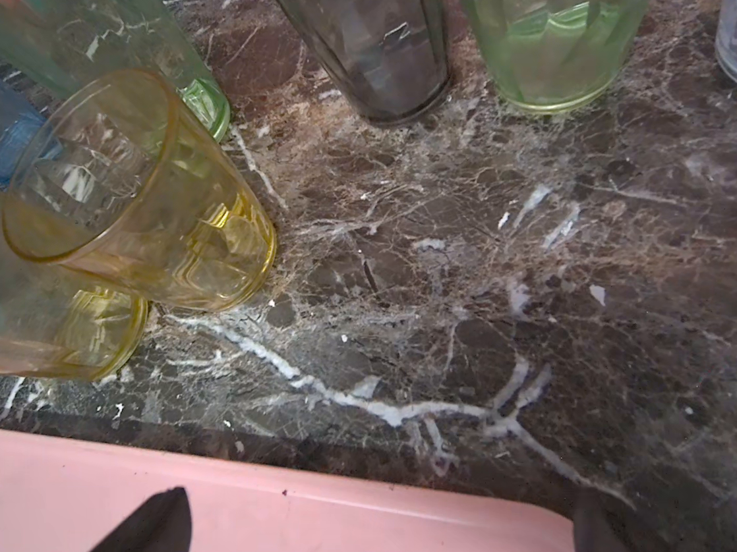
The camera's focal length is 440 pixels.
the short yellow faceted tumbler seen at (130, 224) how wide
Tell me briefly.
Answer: Roughly 7.3 cm.
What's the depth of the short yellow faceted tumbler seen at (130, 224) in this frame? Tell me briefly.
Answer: The short yellow faceted tumbler seen at (130, 224) sits about 15.5 cm away.
